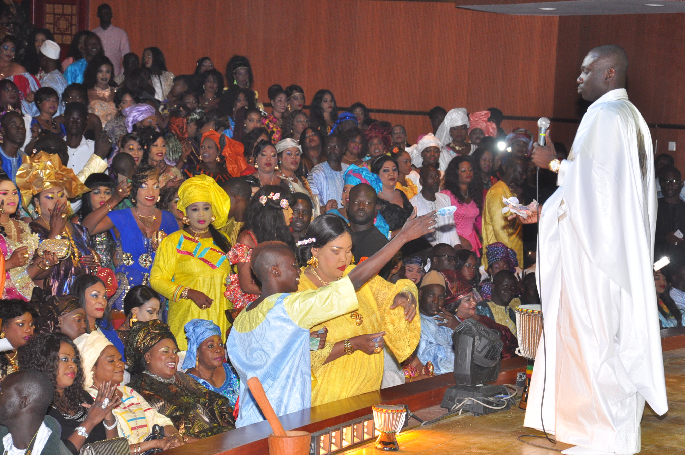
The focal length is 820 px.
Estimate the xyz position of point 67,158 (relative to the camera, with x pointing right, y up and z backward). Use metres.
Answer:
(-2.24, 0.56, -6.69)

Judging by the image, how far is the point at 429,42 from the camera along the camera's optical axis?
1192 centimetres

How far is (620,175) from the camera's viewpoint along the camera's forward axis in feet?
12.1

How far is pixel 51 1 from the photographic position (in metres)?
11.8

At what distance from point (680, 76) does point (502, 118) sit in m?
2.34

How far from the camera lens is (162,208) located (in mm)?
6742

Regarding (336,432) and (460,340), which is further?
(460,340)

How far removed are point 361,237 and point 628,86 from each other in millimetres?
6591

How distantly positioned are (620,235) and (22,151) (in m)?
4.95

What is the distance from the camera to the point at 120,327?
5549 mm

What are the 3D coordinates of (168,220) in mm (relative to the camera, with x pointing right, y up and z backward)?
(-1340, 57, -6315)

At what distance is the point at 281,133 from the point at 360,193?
321cm

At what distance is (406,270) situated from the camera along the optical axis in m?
6.73

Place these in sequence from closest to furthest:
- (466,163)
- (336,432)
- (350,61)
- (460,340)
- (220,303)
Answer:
(336,432), (460,340), (220,303), (466,163), (350,61)

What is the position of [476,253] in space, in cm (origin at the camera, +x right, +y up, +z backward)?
(132, -26, -808)

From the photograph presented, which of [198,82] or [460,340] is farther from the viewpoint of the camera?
[198,82]

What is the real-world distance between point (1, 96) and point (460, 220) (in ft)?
14.5

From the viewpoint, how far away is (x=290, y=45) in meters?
12.1

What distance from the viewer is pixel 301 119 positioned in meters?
8.83

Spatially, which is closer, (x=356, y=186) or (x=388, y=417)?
(x=388, y=417)

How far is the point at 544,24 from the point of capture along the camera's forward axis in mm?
11679

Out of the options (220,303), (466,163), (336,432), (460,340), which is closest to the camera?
(336,432)

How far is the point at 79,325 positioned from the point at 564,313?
2753 mm
